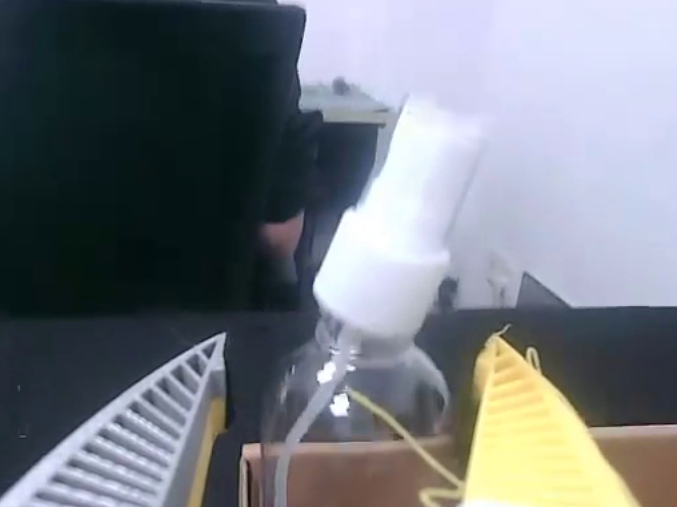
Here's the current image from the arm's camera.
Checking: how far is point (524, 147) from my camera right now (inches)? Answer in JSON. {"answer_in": 51.3}
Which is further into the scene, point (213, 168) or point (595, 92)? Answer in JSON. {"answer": "point (595, 92)"}
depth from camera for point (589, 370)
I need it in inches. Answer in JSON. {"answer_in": 15.2}
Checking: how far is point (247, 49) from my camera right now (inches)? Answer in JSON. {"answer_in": 19.3}
